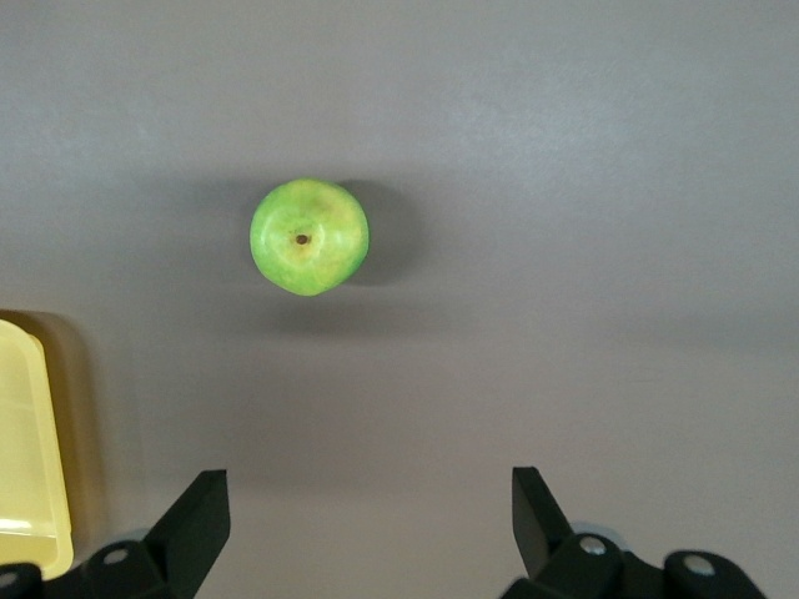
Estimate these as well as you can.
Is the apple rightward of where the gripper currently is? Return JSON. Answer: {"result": false}
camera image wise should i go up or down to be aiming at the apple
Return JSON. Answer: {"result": "up"}
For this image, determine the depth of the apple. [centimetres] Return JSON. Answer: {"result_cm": 31.3}
